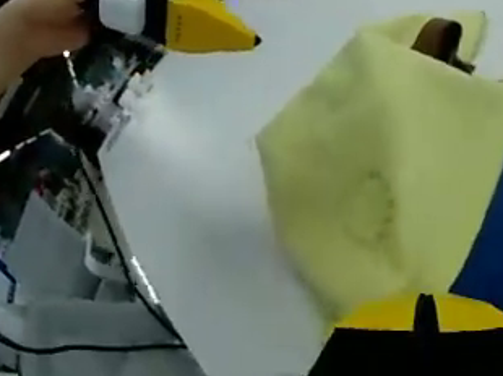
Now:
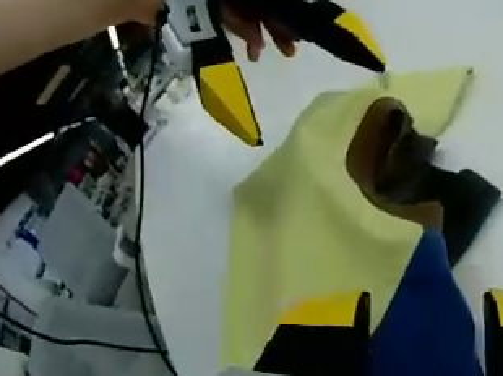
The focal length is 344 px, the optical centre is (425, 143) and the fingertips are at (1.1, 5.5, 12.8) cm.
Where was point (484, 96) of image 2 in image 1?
[495, 41]
